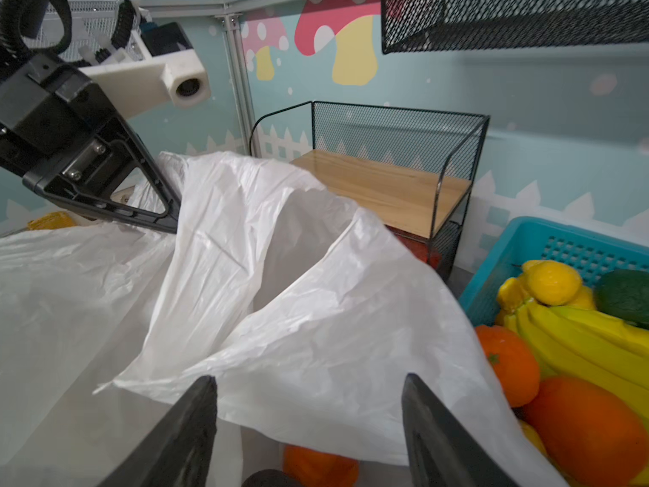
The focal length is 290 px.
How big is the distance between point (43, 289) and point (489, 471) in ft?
0.63

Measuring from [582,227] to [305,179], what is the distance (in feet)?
1.50

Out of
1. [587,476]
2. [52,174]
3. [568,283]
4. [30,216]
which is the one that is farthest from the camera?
[30,216]

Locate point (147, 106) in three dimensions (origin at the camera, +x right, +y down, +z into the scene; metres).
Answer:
(-0.134, -0.098, 0.206)

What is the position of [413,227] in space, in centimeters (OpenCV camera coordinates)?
(10.1, -1.8, 33.7)

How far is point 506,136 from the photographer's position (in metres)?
0.43

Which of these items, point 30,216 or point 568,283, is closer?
point 568,283

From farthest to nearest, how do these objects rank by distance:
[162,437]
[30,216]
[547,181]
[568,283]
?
[30,216] > [547,181] > [568,283] > [162,437]

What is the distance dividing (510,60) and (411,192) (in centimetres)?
21.0

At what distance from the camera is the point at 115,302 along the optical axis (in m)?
0.16

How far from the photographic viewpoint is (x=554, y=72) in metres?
0.37

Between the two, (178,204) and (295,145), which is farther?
(295,145)

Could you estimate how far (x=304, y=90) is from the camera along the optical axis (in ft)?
2.09

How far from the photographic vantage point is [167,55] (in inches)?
7.53

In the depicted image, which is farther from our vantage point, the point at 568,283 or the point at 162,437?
the point at 568,283

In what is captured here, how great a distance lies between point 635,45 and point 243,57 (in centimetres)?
72.1

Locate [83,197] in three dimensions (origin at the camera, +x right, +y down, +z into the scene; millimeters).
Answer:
(-151, -27, 169)

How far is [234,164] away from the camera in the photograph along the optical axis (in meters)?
0.17

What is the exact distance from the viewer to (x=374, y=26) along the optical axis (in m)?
0.48

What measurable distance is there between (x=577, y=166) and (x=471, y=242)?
0.18m

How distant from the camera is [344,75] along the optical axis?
0.56m

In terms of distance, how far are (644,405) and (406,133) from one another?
17.01 inches

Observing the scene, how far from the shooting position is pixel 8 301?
12.8cm
